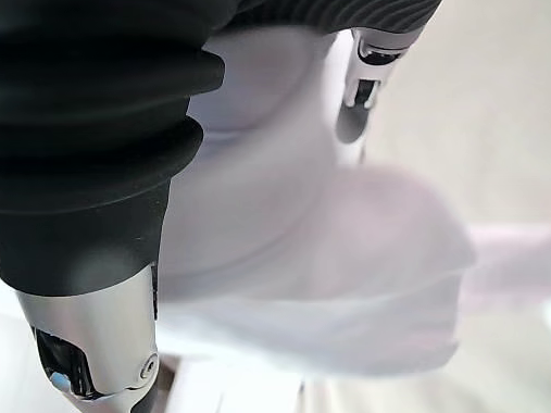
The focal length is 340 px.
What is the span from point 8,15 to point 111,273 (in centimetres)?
3.9

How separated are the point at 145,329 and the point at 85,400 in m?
0.019

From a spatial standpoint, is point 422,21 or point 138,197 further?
point 422,21

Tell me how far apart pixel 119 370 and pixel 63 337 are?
13 mm

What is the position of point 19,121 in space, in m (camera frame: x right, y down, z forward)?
(-0.029, -0.010, 0.038)

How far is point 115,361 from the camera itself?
0.211ft

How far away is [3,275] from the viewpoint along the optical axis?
5.4 cm

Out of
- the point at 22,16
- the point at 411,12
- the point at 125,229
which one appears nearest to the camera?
the point at 22,16

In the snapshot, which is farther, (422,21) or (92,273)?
(422,21)

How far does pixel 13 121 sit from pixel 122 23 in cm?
1.7

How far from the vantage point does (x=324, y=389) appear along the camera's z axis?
48.8 centimetres

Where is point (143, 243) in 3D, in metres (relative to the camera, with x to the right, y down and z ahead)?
(-0.023, 0.007, 0.059)

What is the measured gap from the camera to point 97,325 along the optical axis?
0.059 metres

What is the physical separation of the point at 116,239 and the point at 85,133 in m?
0.019

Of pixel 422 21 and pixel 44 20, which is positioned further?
pixel 422 21

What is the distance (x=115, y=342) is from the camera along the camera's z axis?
0.063 meters

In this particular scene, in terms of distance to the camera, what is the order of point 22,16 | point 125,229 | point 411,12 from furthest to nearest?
point 411,12 → point 125,229 → point 22,16

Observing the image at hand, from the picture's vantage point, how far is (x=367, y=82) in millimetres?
105

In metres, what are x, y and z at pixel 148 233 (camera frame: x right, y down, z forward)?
(-0.023, 0.005, 0.059)

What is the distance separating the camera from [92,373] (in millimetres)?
63

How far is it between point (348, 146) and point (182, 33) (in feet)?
0.279

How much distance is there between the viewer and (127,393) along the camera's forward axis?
69mm

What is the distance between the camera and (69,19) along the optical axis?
0.036 meters
